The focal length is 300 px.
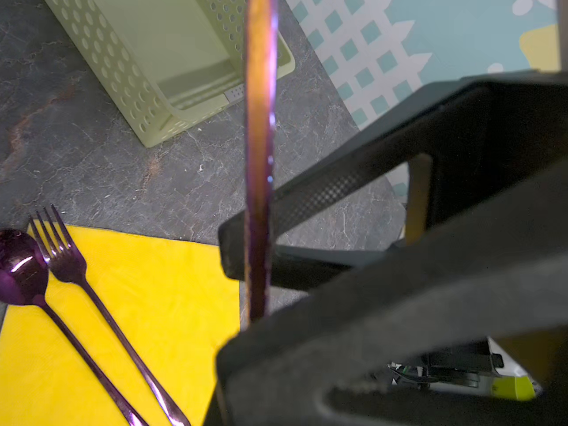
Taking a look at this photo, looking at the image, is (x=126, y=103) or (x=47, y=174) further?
(x=126, y=103)

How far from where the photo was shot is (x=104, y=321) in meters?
0.236

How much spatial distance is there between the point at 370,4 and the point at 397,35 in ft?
0.234

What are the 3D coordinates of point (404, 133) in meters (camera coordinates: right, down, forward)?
(0.031, -0.020, 0.079)

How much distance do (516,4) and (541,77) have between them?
0.536 m

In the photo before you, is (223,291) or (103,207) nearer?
(103,207)

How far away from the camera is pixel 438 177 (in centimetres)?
8.7

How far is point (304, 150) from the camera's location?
474mm

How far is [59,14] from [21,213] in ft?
0.593

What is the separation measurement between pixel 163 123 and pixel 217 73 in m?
0.169

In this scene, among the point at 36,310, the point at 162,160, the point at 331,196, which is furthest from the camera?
the point at 162,160

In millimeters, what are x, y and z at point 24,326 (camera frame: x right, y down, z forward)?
(-187, 76, 202)

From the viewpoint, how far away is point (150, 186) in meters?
0.288

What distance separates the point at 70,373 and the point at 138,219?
0.123m

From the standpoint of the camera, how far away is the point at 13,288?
190 mm

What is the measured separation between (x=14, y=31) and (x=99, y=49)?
76 millimetres

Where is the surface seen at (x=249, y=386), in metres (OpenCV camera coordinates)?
(-0.005, 0.024, 0.047)

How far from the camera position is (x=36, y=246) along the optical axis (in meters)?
0.203

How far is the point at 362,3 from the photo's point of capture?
21.18 inches

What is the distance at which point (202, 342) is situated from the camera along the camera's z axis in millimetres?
288

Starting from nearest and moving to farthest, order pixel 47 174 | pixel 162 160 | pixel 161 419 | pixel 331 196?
pixel 331 196, pixel 47 174, pixel 161 419, pixel 162 160

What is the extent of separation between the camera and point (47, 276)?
21.2 centimetres

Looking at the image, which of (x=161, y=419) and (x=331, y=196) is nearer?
(x=331, y=196)
